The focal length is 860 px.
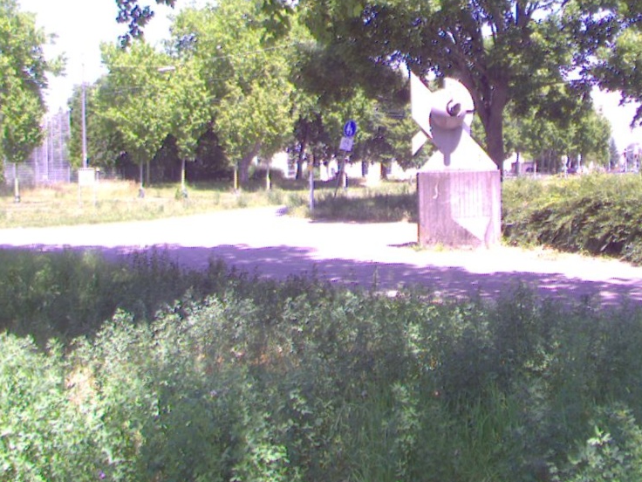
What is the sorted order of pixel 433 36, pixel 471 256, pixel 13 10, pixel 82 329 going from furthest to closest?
pixel 13 10 → pixel 433 36 → pixel 471 256 → pixel 82 329

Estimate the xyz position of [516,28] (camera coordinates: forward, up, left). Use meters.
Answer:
(24.75, 6.06, -5.85)

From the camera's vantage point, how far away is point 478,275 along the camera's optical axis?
12311 millimetres

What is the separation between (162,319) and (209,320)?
45 centimetres

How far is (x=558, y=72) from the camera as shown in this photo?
67.5 feet

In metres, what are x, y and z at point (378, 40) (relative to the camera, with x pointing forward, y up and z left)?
(23.11, 5.28, -1.59)

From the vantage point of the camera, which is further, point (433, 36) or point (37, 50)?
point (37, 50)

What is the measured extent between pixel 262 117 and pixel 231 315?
125 feet

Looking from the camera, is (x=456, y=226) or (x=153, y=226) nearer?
(x=456, y=226)

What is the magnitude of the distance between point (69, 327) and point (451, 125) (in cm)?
958

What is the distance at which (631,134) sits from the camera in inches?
1229

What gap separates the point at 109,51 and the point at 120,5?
51276 millimetres

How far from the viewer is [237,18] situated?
6170 centimetres

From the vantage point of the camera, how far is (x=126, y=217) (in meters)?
27.9

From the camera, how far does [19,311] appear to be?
863cm

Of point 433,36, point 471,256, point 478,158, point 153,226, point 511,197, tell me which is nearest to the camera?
point 471,256

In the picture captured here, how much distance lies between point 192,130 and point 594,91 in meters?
21.8

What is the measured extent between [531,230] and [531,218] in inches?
9.4

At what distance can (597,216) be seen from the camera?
14403 millimetres

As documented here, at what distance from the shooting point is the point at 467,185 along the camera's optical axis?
15736 millimetres

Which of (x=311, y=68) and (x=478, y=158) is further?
(x=311, y=68)

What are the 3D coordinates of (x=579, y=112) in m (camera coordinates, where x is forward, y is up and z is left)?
(29.53, 4.39, -9.20)

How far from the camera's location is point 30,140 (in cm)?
4644
